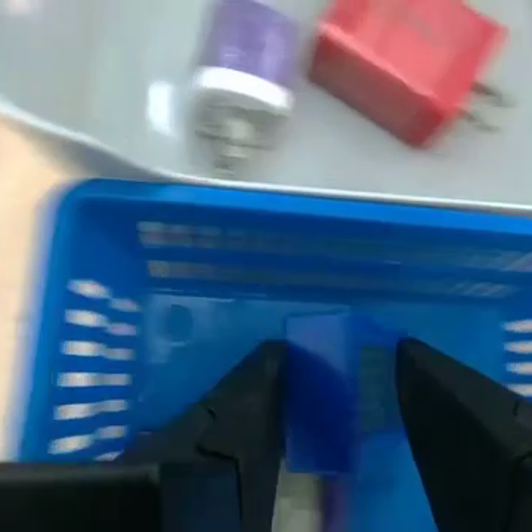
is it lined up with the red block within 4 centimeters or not No.
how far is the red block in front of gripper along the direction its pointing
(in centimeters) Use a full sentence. Only counting the approach direction, the red block is forward of the fingertip plane by 7.5 centimeters.
